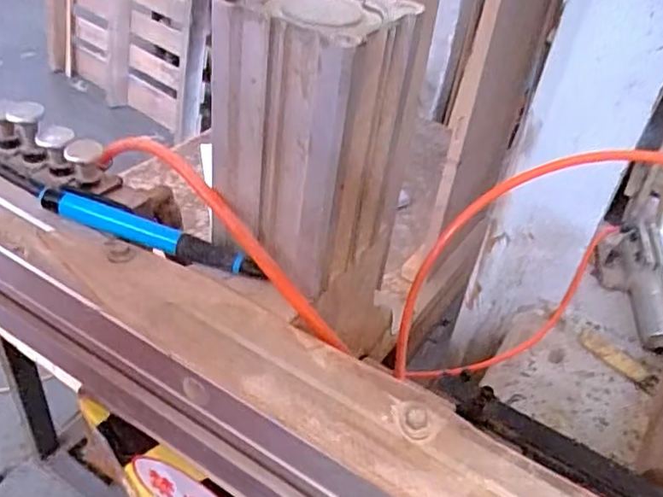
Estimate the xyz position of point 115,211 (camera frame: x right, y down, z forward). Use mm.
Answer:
(-104, -18, 306)

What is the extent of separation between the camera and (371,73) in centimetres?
25.6

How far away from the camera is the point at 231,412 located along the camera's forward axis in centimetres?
27.0

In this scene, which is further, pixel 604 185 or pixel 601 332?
pixel 601 332

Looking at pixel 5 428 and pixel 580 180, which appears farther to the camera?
pixel 5 428

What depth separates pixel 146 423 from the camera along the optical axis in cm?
32.1

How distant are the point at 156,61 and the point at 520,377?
1997 mm

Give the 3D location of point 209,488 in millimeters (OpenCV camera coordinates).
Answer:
(-61, 119, 316)

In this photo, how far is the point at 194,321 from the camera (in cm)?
27.7

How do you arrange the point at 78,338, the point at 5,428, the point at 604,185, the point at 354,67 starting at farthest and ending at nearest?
1. the point at 5,428
2. the point at 604,185
3. the point at 78,338
4. the point at 354,67

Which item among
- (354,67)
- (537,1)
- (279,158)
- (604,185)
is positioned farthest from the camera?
(537,1)

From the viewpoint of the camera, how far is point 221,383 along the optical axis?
25.9 cm

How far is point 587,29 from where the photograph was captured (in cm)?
68.9

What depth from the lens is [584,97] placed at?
0.710 meters

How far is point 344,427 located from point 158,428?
0.120 meters

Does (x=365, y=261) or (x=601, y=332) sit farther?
(x=601, y=332)

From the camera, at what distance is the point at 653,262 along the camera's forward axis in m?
0.837

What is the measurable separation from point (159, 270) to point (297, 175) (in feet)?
0.267

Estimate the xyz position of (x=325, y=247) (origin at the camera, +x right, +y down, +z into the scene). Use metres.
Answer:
(-0.003, -0.001, 0.282)

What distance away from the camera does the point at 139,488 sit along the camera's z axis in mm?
360

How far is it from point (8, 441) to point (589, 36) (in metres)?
1.421

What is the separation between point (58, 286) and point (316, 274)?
12.1 centimetres

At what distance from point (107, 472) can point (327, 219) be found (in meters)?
1.242
